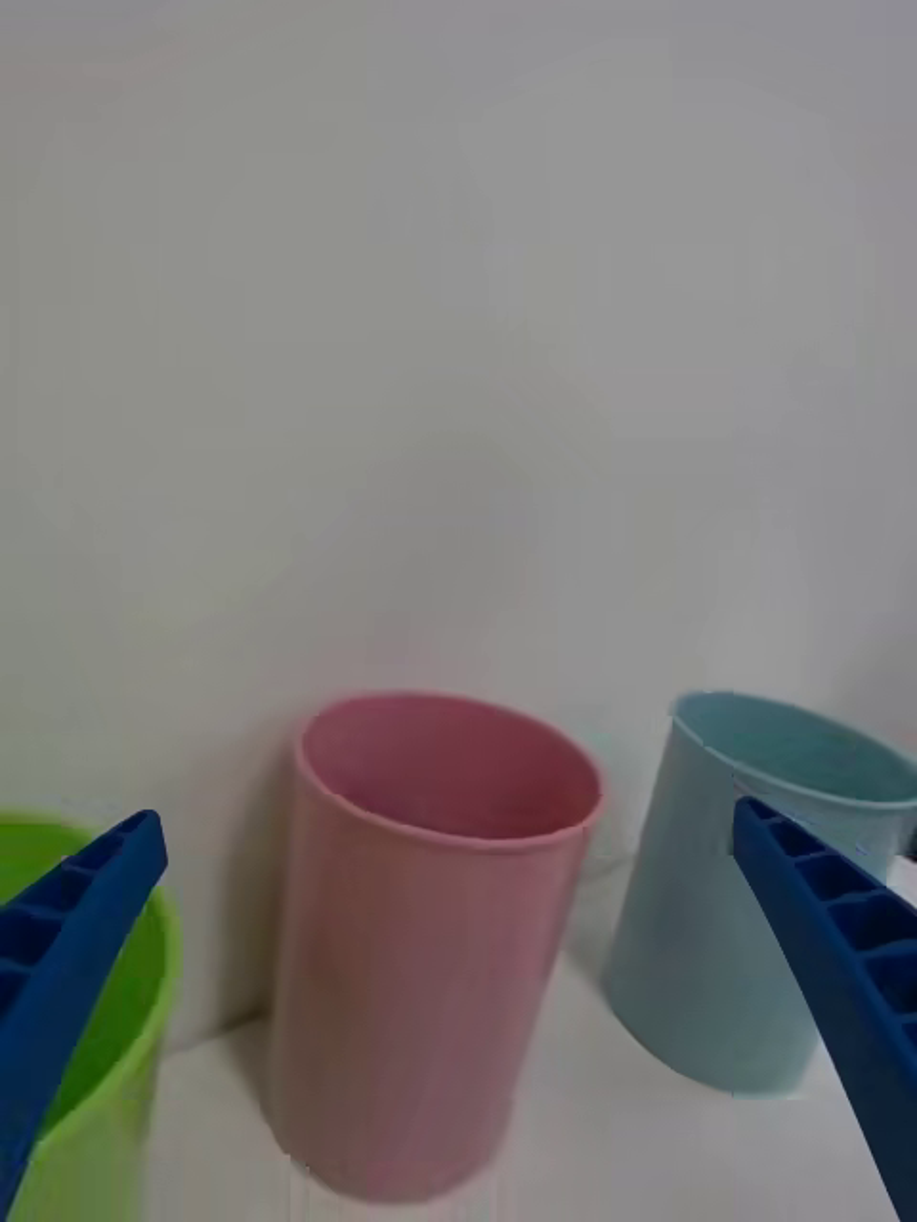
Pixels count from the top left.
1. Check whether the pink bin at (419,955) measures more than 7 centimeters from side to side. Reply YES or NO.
YES
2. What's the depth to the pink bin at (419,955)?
34 centimeters
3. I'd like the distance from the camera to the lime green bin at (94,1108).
18 centimeters
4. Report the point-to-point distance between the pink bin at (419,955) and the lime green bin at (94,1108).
18 centimeters
